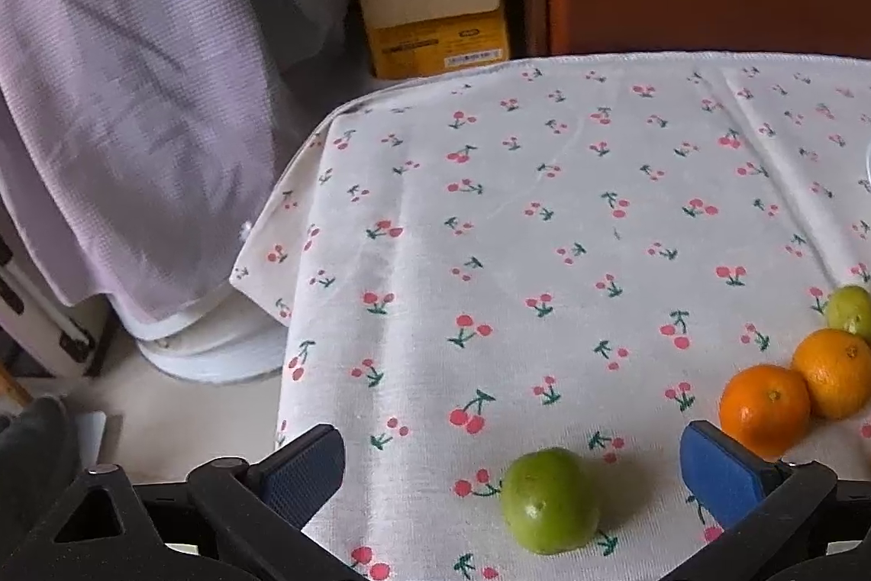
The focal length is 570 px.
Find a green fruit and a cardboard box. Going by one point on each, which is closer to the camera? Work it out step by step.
Green fruit: at (550, 507), depth ≈ 15.5 cm
Cardboard box: at (431, 1), depth ≈ 44.9 cm
Depths: 15.5 < 44.9
Closer to the camera: green fruit
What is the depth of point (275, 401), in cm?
59.7
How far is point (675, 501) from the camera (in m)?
0.177
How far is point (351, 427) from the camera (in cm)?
19.9
